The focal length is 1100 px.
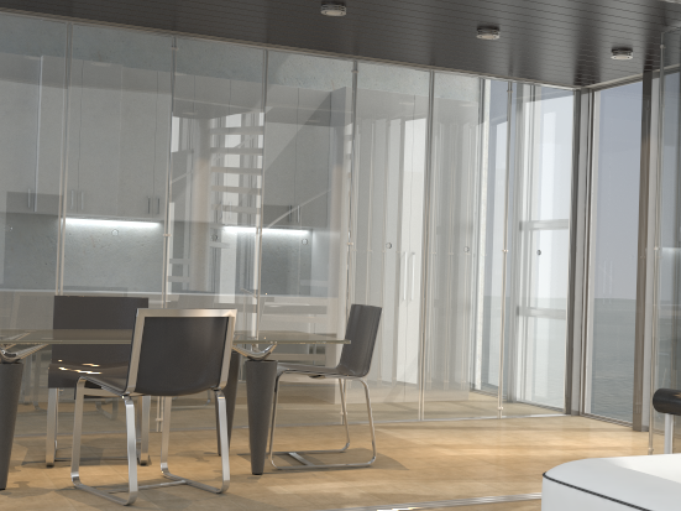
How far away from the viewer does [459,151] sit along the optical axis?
844 centimetres

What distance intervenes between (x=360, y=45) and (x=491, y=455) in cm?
295

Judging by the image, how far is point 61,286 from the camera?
7331 millimetres

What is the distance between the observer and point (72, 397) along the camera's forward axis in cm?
735

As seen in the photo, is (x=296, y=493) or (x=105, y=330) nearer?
(x=296, y=493)

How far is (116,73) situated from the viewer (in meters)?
7.44

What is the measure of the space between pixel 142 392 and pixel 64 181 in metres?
2.47

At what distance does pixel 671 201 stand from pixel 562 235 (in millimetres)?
2365

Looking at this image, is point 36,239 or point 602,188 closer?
point 36,239

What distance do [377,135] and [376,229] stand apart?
70 cm

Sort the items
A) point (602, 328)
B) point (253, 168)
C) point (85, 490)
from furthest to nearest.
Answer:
point (602, 328) → point (253, 168) → point (85, 490)

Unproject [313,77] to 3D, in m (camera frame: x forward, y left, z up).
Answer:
(7.96, 0.19, 1.28)

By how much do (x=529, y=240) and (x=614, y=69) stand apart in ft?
4.98

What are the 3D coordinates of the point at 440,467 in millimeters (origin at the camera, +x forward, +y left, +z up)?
(6378, -585, -1234)

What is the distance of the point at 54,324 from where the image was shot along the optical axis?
6.72 meters

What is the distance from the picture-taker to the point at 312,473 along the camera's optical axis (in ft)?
20.1

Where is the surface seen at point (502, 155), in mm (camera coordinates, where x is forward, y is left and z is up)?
(8558, -1275, 790)

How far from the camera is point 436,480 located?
596 cm

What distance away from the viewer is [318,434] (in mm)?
7548

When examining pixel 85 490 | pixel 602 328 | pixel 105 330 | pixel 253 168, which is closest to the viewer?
pixel 85 490

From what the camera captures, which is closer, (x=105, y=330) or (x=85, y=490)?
(x=85, y=490)

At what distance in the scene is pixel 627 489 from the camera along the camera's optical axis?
7.16ft

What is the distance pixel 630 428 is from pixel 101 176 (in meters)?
4.25
